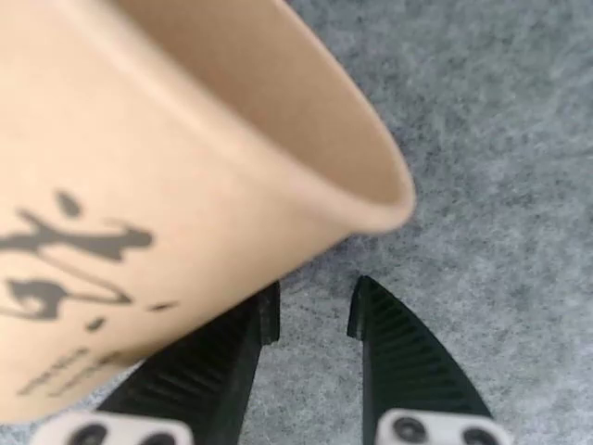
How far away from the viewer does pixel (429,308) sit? 5.2 in
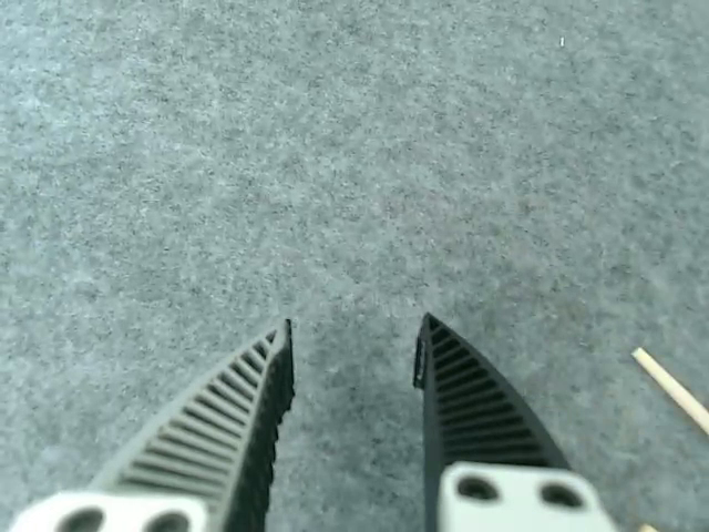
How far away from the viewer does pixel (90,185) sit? 7.5 in
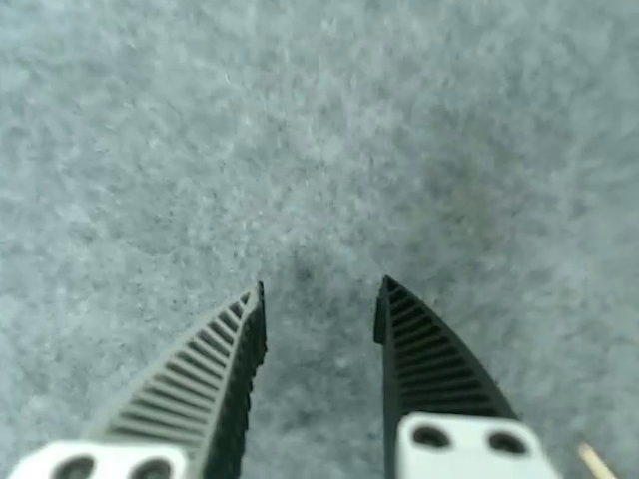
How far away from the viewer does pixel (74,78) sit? 5.6 in
